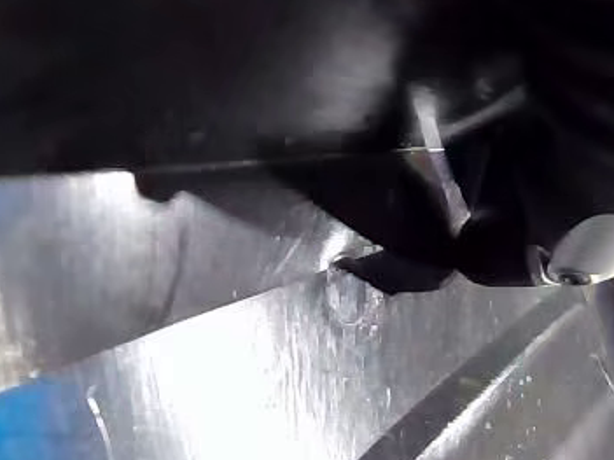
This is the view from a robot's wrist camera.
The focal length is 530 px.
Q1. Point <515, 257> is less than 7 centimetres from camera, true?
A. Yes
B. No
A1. B

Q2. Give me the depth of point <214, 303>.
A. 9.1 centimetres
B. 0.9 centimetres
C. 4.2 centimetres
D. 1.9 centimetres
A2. A

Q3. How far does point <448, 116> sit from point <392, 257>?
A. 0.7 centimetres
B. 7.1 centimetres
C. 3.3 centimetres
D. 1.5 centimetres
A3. C

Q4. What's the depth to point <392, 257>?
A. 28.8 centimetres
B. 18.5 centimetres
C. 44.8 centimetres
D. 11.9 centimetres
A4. D

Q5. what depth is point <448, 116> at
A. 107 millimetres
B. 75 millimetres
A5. A

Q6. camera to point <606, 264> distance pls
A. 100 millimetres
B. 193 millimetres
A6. A

